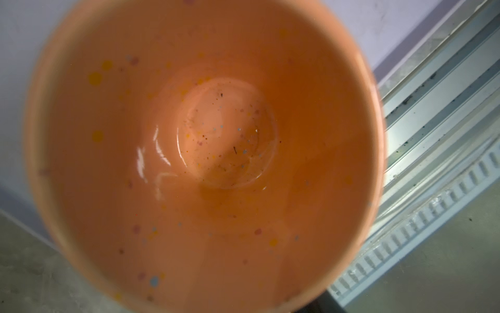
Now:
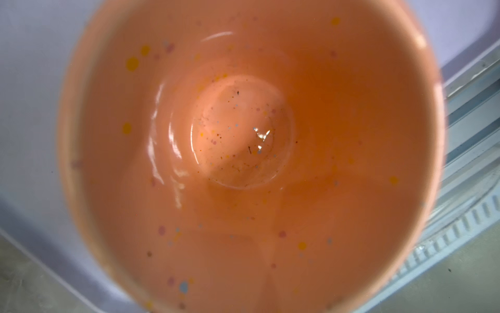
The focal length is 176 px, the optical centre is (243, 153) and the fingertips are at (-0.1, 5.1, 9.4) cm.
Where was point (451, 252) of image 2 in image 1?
[471, 200]
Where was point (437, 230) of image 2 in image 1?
[453, 178]
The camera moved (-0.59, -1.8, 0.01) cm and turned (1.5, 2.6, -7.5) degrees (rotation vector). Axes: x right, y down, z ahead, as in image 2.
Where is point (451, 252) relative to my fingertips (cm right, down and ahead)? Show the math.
Same point in image 1: (471, 200)
Lens distortion: small, but non-square pixels can throw off triangulation
Estimated depth ~ 17.2 cm
Right of the camera ~ 20.4 cm
Down from the camera ~ 9.1 cm
From the fingertips = (right, down, depth) - fingertips = (20.4, 9.1, 17.2) - (-0.1, 5.1, 9.4) = (20.5, 4.0, 7.8) cm
If I closed now, would that point be between the fingertips? no
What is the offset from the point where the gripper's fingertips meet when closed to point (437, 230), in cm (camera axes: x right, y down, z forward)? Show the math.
Same point in image 1: (453, 178)
Lens distortion: small, but non-square pixels can throw off triangulation
Estimated depth ~ 16.6 cm
Right of the camera ~ 18.4 cm
Down from the camera ~ 6.8 cm
From the fingertips = (right, down, depth) - fingertips = (18.4, 6.8, 16.6) - (-0.1, 5.1, 9.4) = (18.5, 1.7, 7.2) cm
If I closed now, would that point be between the fingertips? no
